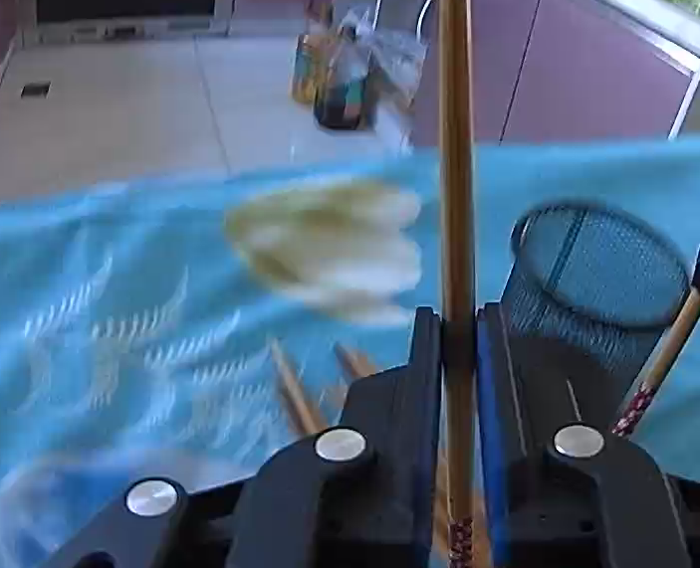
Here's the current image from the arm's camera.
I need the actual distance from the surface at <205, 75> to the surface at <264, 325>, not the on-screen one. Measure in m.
It's about 2.016 m.

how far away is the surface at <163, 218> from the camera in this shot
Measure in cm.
36.5 cm or so.

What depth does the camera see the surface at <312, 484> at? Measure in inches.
The depth is 3.1 in.

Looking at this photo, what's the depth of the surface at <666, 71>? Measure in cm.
That's 80.2 cm.

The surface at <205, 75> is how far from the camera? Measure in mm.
Approximately 2130 mm.

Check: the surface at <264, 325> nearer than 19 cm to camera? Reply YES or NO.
NO

